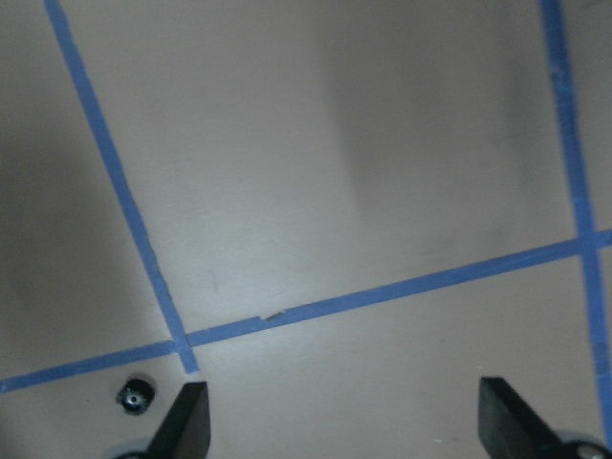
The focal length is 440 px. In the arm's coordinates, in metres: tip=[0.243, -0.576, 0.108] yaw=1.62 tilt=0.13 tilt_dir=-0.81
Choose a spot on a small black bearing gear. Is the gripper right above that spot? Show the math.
Small black bearing gear: at (137, 394)
Going straight down, the gripper lands at: (345, 290)
Gap right in the image ≈ -0.140 m
Gap up in the image ≈ -0.075 m
Image right, in the arm's axes = (cos(yaw), sin(yaw)) = (cos(1.62), sin(1.62)) = (-0.049, 0.999)
Image up, in the arm's axes = (-sin(yaw), cos(yaw)) = (-0.999, -0.049)
Move = gap right · image right + gap up · image up = -0.140 · (-0.049, 0.999) + (-0.075) · (-0.999, -0.049) = (0.082, -0.136) m
Target = tip + move = (0.243, -0.576) + (0.082, -0.136) = (0.325, -0.712) m
Length of the move = √(0.082² + (-0.136)²) = 0.159 m
Lined up (within 0.02 m)? 0.159 ≥ 0.02, so no
